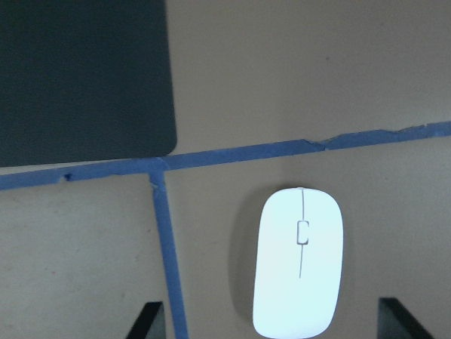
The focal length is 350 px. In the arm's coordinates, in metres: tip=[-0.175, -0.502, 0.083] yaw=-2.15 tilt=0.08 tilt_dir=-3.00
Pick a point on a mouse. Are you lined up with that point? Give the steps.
Mouse: pixel (300, 232)
Spot straight below the gripper: (256, 255)
Error right in the picture: about 0.029 m
Error up in the picture: about 0.016 m
Picture right, in the arm's axes = (cos(yaw), sin(yaw)) = (cos(-2.15), sin(-2.15)) = (-0.547, -0.837)
Picture up, in the arm's axes = (-sin(yaw), cos(yaw)) = (0.837, -0.547)
Move = error right * picture right + error up * picture up = 0.029 * (-0.547, -0.837) + 0.016 * (0.837, -0.547) = (-0.002, -0.033) m
Goal = tip + move = (-0.175, -0.502) + (-0.002, -0.033) = (-0.177, -0.535) m
Length of the move = sqrt((-0.002)^2 + (-0.033)^2) = 0.033 m
Lined up (within 0.02 m)? 0.033 >= 0.02, so no
